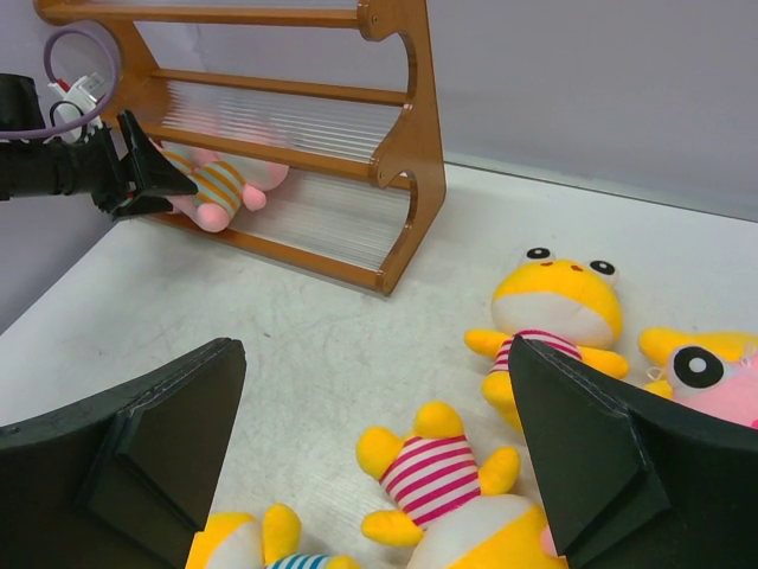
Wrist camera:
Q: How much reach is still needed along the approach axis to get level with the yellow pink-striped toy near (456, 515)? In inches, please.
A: 0.4 inches.
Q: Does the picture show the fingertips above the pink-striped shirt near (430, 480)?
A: Yes.
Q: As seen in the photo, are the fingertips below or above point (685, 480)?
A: Above.
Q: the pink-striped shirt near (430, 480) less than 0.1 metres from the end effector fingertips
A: No.
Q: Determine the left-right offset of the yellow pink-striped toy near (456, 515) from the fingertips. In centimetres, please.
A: Right by 6.3 centimetres.
